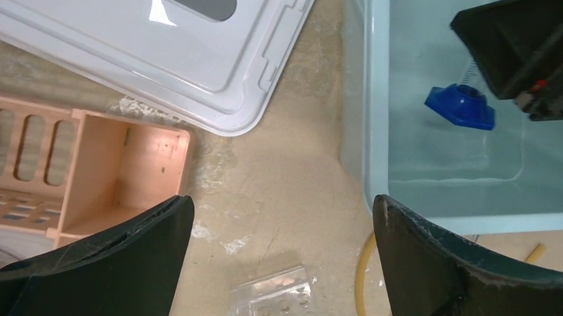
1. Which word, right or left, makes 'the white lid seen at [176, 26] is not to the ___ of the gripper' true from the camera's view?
Right.
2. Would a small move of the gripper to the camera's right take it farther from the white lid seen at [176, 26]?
Yes.
